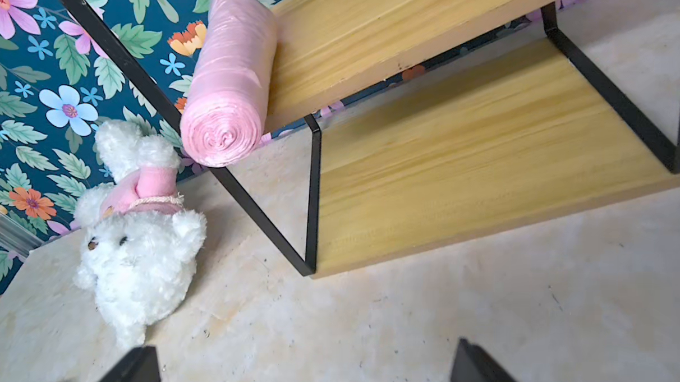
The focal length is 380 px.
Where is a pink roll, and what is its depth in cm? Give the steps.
Position in the image: (223, 121)
Edge pixels: (195, 70), (269, 86)
Apparent span = sqrt((269 - 195)^2 + (86 - 70)^2) = 76 px
Physical span: about 4.4 cm
Distance = focal length * physical span / apparent span = 380 * 4.4 / 76 = 22.0 cm
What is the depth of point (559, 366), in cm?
22.6
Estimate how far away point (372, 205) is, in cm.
37.2
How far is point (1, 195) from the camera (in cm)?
74.3
